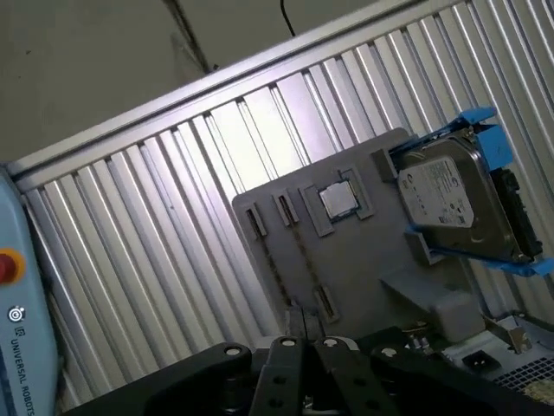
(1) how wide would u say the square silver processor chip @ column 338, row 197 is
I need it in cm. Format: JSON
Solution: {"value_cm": 3.3}
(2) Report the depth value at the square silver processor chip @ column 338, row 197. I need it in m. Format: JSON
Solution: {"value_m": 0.358}
